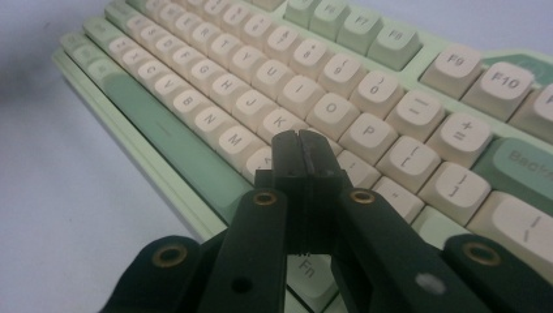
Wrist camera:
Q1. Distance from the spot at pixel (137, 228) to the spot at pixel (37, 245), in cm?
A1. Taking depth into account, the spot at pixel (37, 245) and the spot at pixel (137, 228) are 5.8cm apart.

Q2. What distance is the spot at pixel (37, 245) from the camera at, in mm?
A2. From where the picture was taken, the spot at pixel (37, 245) is about 152mm away.

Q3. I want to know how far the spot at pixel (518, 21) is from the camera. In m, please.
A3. The estimated depth of the spot at pixel (518, 21) from the camera is 0.170m.

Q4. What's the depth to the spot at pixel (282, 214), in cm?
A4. Measured from the camera, the spot at pixel (282, 214) is 6.8cm away.

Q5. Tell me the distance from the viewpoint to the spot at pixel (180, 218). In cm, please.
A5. In this image, the depth of the spot at pixel (180, 218) is roughly 14.5cm.

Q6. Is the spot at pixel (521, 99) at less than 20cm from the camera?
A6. Yes

